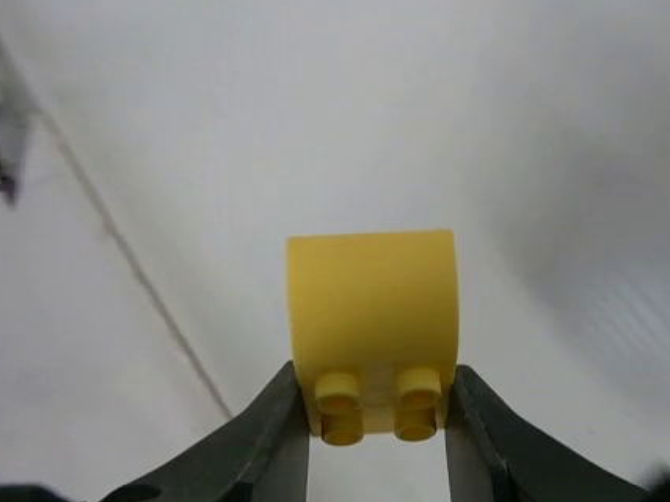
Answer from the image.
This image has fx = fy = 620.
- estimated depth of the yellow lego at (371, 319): 11 centimeters
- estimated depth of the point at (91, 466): 63 centimeters
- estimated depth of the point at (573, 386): 25 centimeters
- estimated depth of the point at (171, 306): 46 centimeters
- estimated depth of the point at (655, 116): 21 centimeters
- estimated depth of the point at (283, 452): 10 centimeters
